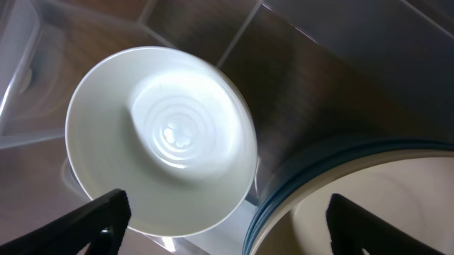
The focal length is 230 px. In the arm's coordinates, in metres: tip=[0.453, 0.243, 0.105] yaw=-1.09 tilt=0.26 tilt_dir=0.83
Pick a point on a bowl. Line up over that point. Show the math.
Bowl: at (175, 177)
Going straight down, the gripper lands at: (236, 142)
Offset right in the image ≈ -0.047 m
Offset up in the image ≈ -0.023 m
Image right, in the arm's axes = (cos(yaw), sin(yaw)) = (cos(-1.09), sin(-1.09)) = (0.462, -0.887)
Image up, in the arm's axes = (-sin(yaw), cos(yaw)) = (0.887, 0.462)
Move = offset right · image right + offset up · image up = -0.047 · (0.462, -0.887) + (-0.023) · (0.887, 0.462) = (-0.042, 0.031) m
New position = tip + move = (0.453, 0.243) + (-0.042, 0.031) = (0.411, 0.274) m
Distance to move = √((-0.042)² + 0.031²) = 0.052 m
Lined up already (within 0.02 m)? 0.052 ≥ 0.02, so no
